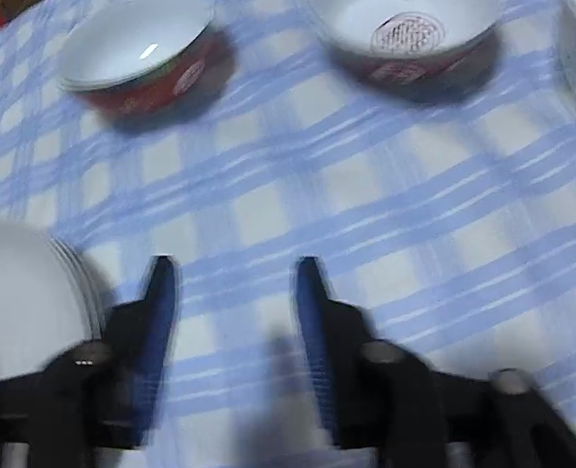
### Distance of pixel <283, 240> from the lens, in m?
The z-distance from the camera to pixel <283, 240> is 0.220 meters.

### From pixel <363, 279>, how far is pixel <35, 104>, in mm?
As the crow flies, pixel <363, 279> to pixel <35, 104> is 301 millimeters.

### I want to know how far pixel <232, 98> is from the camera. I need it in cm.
The z-distance from the camera to pixel <232, 98> is 26.2 centimeters.

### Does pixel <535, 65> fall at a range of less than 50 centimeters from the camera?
Yes.

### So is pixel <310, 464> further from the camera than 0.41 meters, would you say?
No.

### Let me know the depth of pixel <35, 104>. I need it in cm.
The distance between the lens and pixel <35, 104> is 31.7 centimeters.

